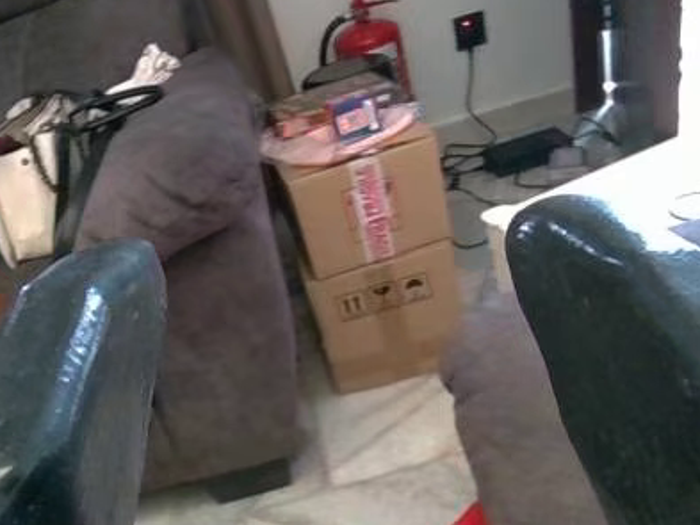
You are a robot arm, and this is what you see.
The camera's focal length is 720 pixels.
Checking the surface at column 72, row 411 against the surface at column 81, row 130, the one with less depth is the surface at column 72, row 411.
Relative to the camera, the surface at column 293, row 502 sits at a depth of 41.1 inches.
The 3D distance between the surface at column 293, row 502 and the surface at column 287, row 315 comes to 12.4 inches.
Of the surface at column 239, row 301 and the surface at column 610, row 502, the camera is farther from the surface at column 239, row 301.
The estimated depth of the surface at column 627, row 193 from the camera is 35.9 inches.
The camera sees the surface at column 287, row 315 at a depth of 36.2 inches.
